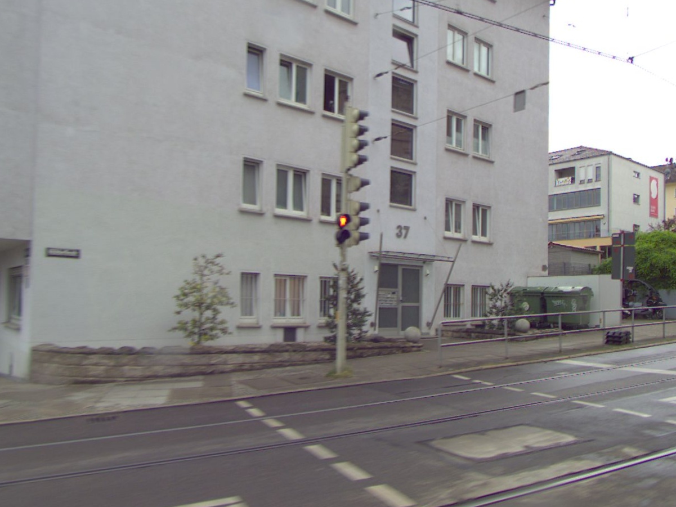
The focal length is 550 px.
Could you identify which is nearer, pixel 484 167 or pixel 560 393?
pixel 560 393

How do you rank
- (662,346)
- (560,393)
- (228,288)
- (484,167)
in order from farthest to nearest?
(484,167), (662,346), (228,288), (560,393)

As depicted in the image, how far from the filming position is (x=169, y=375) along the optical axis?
33.2 ft

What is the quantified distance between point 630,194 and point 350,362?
231 feet

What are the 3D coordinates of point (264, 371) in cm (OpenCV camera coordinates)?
(-142, 219, 1062)

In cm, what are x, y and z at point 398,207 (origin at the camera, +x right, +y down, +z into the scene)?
(186, -136, 1706)

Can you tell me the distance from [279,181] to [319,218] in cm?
149

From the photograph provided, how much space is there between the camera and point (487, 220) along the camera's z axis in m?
20.0

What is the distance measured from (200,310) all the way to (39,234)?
134 inches

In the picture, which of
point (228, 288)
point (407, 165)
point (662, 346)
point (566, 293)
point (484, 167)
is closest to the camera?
point (228, 288)

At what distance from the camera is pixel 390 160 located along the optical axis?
1692cm

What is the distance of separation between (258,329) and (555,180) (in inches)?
2553

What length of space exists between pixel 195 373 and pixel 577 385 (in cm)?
671

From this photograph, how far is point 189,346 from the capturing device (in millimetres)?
10392

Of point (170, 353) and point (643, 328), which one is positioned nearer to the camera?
point (170, 353)

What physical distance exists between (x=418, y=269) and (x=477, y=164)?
466 cm

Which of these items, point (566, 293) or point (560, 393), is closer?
point (560, 393)

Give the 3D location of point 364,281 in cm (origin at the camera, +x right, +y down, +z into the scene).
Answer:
(76, 78, 1610)

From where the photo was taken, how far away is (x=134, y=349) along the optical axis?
9.98 meters

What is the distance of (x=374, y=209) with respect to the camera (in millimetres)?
16449

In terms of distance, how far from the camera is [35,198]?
425 inches

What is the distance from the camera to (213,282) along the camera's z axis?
42.9ft

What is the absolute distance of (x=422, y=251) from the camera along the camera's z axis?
58.0 feet
